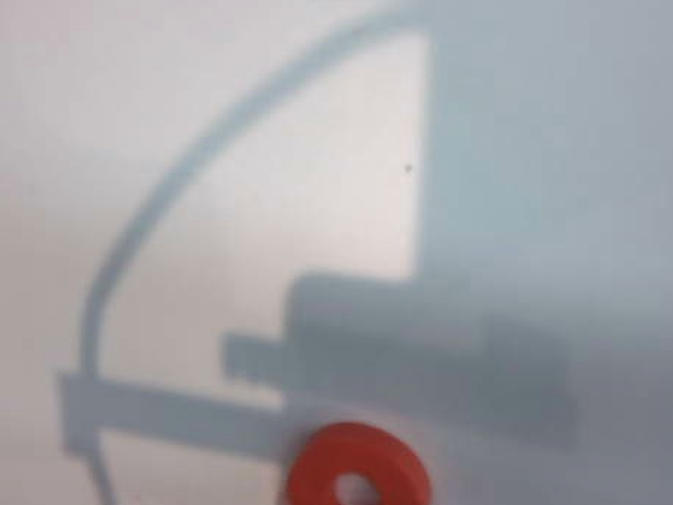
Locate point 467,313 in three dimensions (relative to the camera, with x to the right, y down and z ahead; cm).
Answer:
(2.0, 0.9, 10.2)

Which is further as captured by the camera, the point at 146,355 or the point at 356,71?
the point at 146,355

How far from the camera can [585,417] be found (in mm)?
100

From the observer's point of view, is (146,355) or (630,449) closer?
(630,449)

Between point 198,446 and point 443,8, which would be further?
point 198,446

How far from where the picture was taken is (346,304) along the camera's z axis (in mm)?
108

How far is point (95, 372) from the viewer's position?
0.415ft

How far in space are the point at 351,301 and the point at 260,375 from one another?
22 mm

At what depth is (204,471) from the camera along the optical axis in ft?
0.41

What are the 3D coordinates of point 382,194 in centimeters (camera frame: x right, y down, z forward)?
(0.7, -0.9, 10.1)

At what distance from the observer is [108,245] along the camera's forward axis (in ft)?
0.39

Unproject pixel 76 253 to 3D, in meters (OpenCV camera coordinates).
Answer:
(-0.046, 0.000, 0.121)

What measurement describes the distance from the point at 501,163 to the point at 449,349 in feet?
0.10

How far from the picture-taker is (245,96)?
104mm

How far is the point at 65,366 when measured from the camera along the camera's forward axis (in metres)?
0.13

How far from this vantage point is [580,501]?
10.3 centimetres

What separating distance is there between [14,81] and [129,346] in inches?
1.92

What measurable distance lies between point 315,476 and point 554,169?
63mm

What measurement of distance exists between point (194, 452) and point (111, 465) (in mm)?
19

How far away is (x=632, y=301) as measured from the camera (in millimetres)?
94
